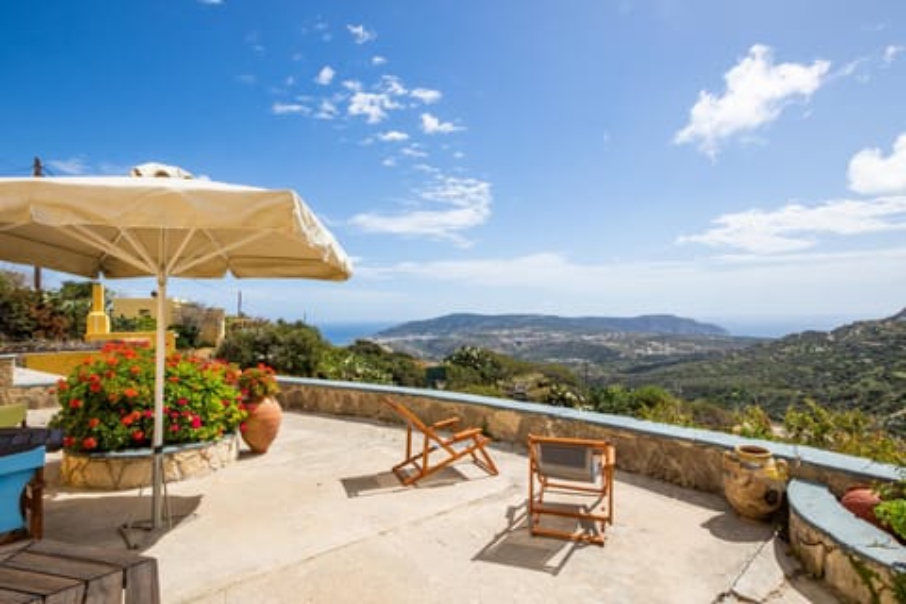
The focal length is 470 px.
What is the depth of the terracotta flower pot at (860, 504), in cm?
305.3
